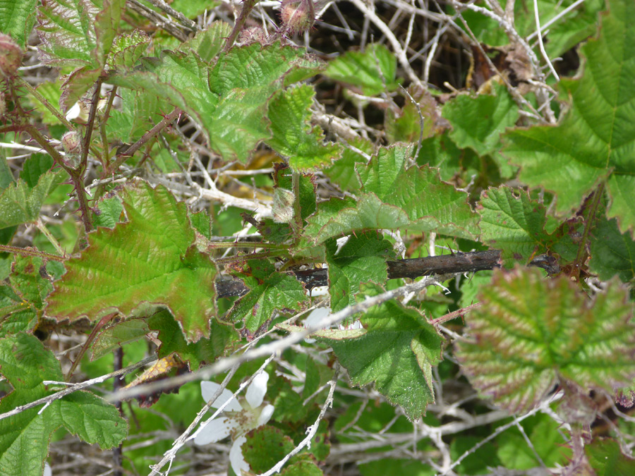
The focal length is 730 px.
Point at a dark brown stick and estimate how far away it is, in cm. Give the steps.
Position in the image: (394, 271)
Edges: (216, 288), (499, 258)
Span in the image = sqrt((499 - 216)^2 + (288 - 258)^2) = 285 px
Actual span ≈ 12.0 cm
Depth = focal length * actual span / span in the image = 730 * 12.0 / 285 = 30.7 cm
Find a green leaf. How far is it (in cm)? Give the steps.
Position in the image: (220, 91)
Edges: (110, 80), (271, 95)
Span in the image = sqrt((271 - 110)^2 + (95 - 80)^2) = 162 px
Actual span ≈ 6.2 cm
Depth = focal length * actual span / span in the image = 730 * 6.2 / 162 = 27.9 cm
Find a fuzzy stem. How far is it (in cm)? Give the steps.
Position in the image: (144, 139)
Edges: (108, 173), (180, 109)
Span in the image = sqrt((180 - 108)^2 + (173 - 109)^2) = 96 px
Actual span ≈ 4.2 cm
Depth = focal length * actual span / span in the image = 730 * 4.2 / 96 = 31.9 cm
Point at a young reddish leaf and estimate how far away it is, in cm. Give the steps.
Position in the image: (141, 267)
Edges: (49, 295), (207, 256)
Span in the image = sqrt((207 - 49)^2 + (295 - 256)^2) = 163 px
Actual span ≈ 6.3 cm
Depth = focal length * actual span / span in the image = 730 * 6.3 / 163 = 28.2 cm
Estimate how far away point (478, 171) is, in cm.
40.4
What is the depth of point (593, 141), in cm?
27.0
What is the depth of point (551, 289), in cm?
23.9
